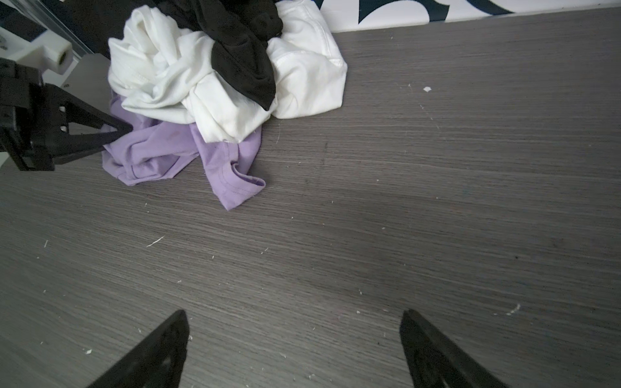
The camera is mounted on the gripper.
Q1. Should the gripper move right or left so that it ends up farther from the white cloth seen at (160, 73)?
A1. Right

Q2. As seen in the picture, which way should the gripper move horizontally to close the gap between itself and the lavender cloth seen at (160, 147)?
A2. Left

Q3. vertically in the picture, does the lavender cloth seen at (160, 147) go down or up to reach the white cloth seen at (160, 73)?
A3. Up

